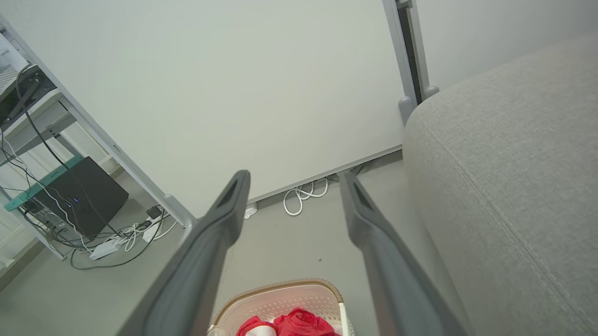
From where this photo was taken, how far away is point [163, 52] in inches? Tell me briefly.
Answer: It's roughly 25.0 inches from the lens.
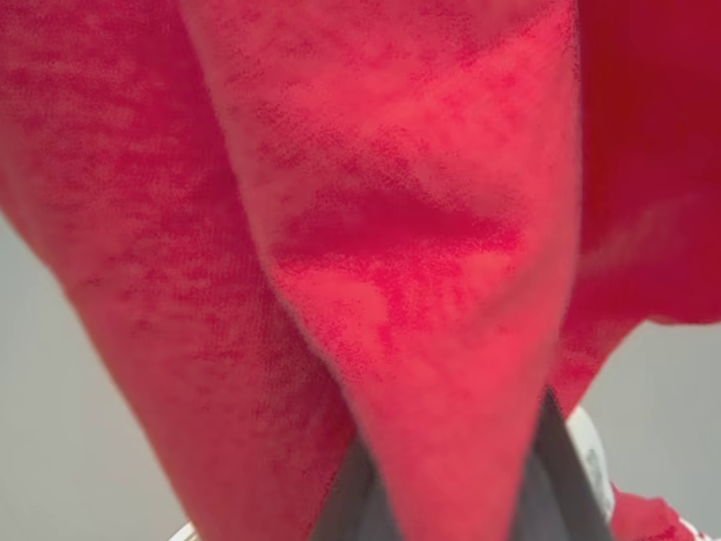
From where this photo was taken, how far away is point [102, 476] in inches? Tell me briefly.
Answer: It's roughly 28.3 inches from the lens.
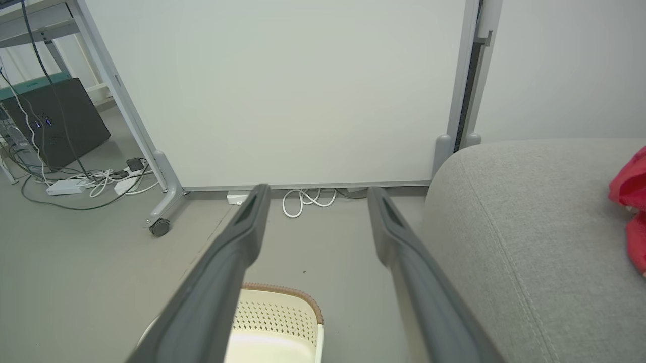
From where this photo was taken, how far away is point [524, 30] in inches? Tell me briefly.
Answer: It's roughly 21.2 inches from the lens.
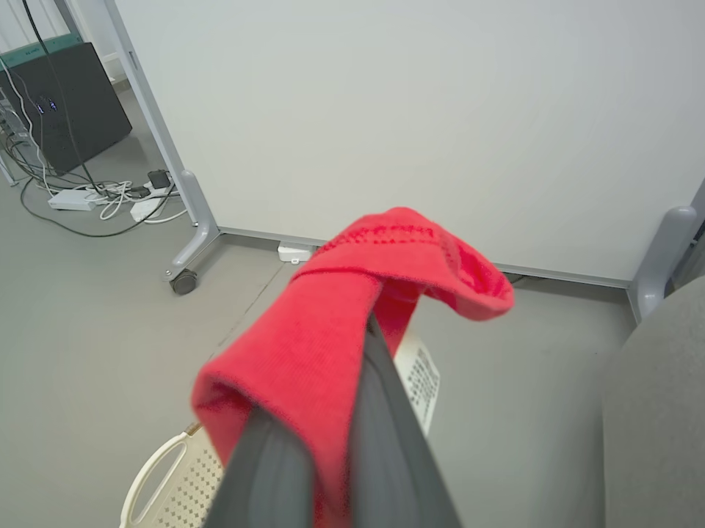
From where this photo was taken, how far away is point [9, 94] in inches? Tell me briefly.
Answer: It's roughly 51.5 inches from the lens.
